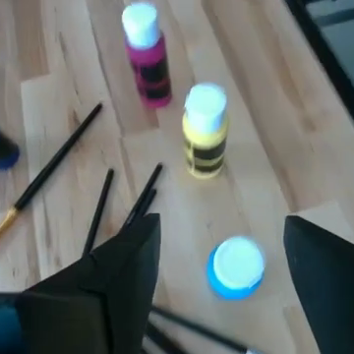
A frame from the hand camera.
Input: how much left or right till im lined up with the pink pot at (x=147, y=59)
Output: 50 millimetres left
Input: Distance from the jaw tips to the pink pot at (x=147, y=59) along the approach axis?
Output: about 179 millimetres
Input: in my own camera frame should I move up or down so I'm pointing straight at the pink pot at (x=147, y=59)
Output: up
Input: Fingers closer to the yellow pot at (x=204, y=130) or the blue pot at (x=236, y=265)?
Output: the blue pot
